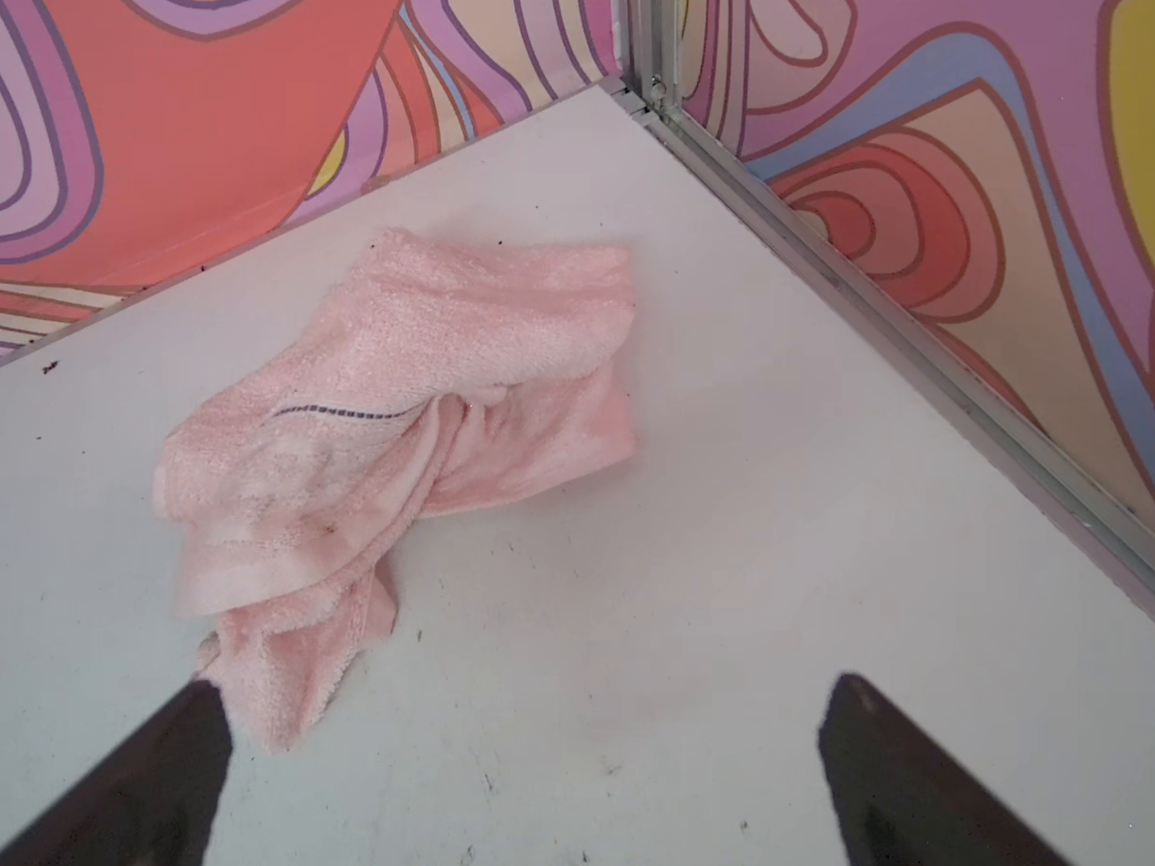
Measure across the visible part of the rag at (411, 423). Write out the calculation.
True size ≈ 24.4 cm
Opposite edges: (188, 613), (620, 248)
Apparent size = √((620 - 188)² + (613 - 248)²) = 566 px
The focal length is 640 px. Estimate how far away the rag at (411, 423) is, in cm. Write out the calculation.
Distance from the camera = focal length · true size / apparent size = 640 · 24.4 / 566 = 27.6 cm
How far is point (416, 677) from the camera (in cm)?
26.6
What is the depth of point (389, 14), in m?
0.417
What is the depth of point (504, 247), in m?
0.395
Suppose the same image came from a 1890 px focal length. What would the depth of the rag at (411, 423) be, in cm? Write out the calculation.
Distance from the camera = focal length · true size / apparent size = 1890 · 24.4 / 566 = 81.5 cm
